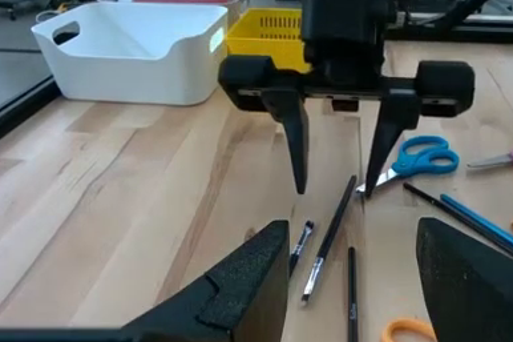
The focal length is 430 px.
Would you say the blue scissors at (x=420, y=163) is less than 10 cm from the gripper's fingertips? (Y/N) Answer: N.
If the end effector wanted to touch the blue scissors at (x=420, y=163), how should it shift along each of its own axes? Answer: Right 8.4 cm / down 7.9 cm / forward 27.2 cm.
